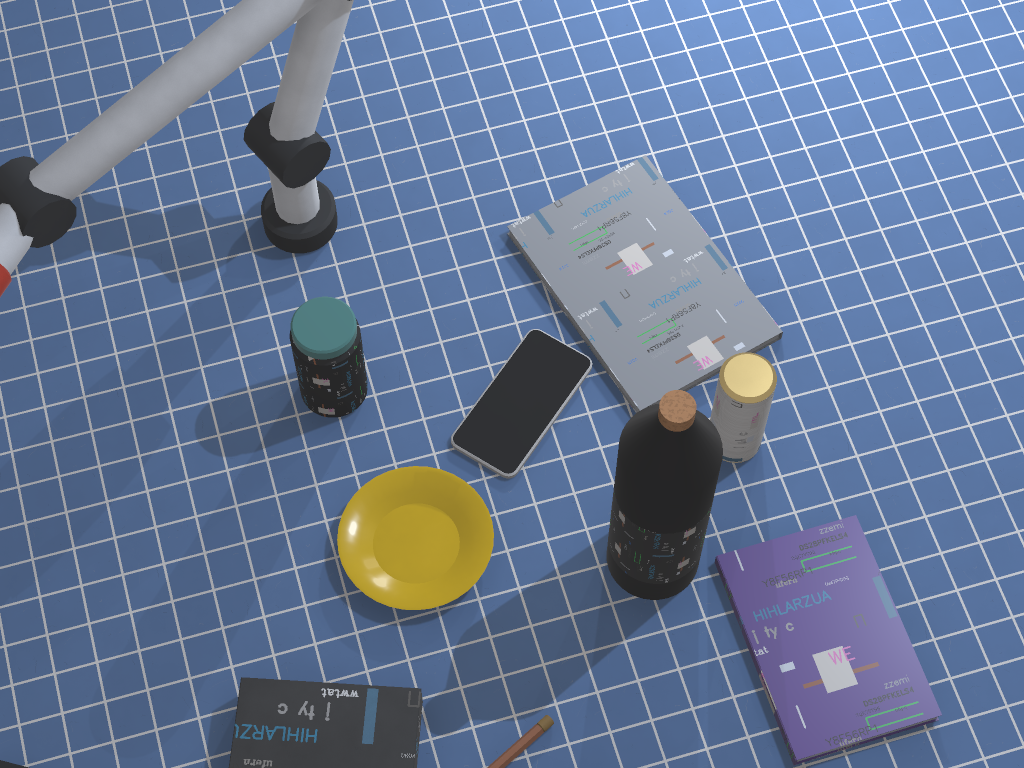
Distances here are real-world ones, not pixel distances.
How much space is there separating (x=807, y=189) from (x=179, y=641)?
796mm

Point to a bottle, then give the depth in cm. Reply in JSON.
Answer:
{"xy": [662, 497], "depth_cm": 162.1}

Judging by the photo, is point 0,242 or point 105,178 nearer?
point 0,242

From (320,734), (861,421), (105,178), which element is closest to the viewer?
(320,734)

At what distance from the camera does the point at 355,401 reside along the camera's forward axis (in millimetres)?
1896

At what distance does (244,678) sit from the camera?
1745mm

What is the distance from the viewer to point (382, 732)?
1.72 metres

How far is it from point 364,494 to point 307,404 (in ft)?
0.38

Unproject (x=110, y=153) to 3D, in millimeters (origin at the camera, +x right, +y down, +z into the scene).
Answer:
(-366, -210, 1772)

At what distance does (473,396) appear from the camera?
192.3 centimetres

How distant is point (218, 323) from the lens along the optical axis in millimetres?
1962

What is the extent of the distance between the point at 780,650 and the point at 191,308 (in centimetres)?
68.1

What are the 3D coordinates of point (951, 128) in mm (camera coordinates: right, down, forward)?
(469, -273, 2076)

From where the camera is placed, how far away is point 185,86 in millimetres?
1749

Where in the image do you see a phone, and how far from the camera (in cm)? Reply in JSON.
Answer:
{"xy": [521, 403], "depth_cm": 191.1}

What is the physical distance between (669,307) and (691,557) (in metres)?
0.30

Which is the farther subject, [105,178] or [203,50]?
[105,178]

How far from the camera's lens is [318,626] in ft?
5.94

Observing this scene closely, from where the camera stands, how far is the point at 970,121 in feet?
6.82
